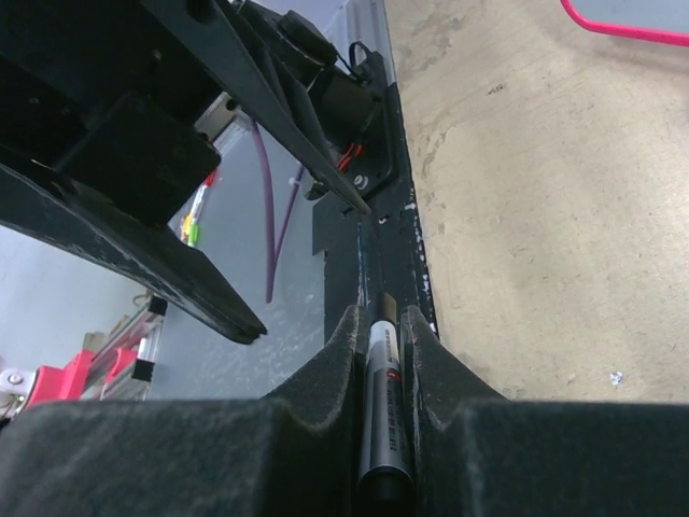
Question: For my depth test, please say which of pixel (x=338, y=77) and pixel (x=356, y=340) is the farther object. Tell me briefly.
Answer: Pixel (x=338, y=77), by depth.

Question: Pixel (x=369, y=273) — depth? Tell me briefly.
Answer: Looks like 37.6 cm.

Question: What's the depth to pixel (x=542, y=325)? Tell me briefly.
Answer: 24.2 cm.

